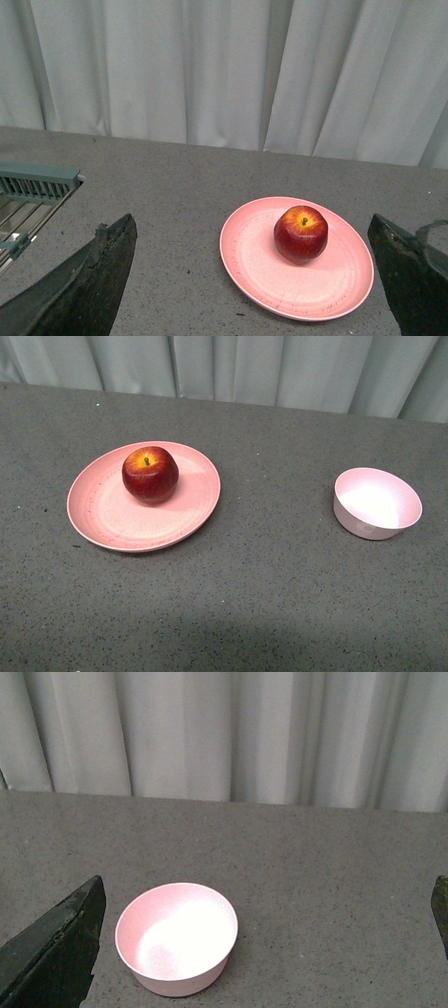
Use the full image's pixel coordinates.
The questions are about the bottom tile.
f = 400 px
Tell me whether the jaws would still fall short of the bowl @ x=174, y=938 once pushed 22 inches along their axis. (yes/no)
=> No.
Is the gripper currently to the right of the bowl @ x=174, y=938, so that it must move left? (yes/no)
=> Yes.
